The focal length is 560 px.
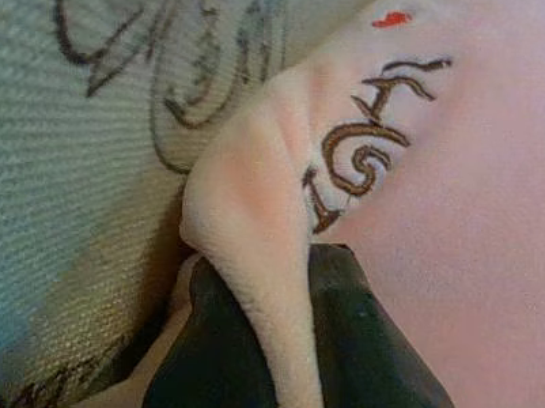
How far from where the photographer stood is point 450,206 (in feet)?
0.342

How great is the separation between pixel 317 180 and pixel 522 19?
64 millimetres

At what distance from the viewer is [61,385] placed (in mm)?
102

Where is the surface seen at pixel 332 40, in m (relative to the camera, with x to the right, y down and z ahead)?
(0.013, -0.035, 0.120)

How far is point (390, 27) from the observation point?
0.404ft

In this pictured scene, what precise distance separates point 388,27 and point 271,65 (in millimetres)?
29

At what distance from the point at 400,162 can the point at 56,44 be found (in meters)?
0.068

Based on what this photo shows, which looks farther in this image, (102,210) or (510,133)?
(510,133)

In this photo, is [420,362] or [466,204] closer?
[420,362]

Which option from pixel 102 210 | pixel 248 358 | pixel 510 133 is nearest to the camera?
pixel 248 358

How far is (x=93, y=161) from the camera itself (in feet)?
0.262

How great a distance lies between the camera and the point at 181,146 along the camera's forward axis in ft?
0.314

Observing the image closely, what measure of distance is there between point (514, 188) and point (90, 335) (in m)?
0.083

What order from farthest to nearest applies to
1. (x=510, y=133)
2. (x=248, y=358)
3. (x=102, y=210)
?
(x=510, y=133) > (x=102, y=210) > (x=248, y=358)

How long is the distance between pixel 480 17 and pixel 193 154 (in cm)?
7.1

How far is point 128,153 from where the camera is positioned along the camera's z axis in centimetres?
8.6

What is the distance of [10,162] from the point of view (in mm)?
66

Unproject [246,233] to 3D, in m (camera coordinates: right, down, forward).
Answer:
(-0.004, 0.004, 0.080)

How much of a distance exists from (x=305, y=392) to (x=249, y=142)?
4.5 cm

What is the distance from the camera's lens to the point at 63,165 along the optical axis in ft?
0.247

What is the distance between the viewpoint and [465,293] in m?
0.098

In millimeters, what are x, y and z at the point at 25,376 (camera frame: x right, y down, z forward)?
(-43, 30, 93)

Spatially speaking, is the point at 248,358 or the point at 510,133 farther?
the point at 510,133
